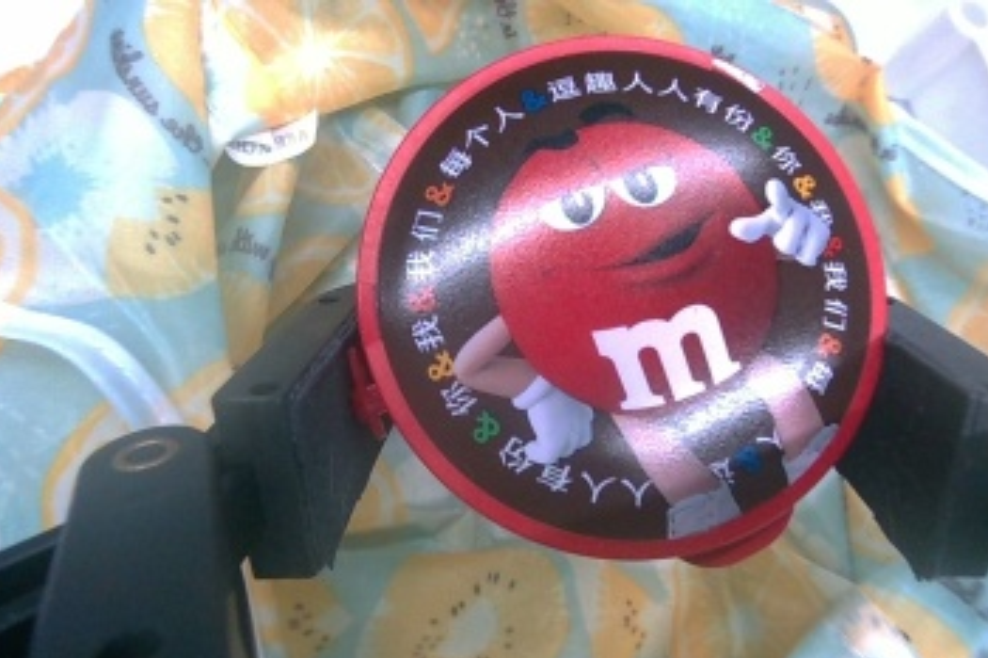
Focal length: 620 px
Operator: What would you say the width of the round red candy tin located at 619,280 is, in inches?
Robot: It measures about 2.4 inches.
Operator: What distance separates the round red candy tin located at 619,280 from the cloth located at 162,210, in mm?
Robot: Estimated: 93 millimetres.
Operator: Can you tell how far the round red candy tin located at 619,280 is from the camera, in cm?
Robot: Roughly 6.9 centimetres from the viewpoint.
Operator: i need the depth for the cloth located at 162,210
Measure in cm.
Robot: It's 11.2 centimetres away.
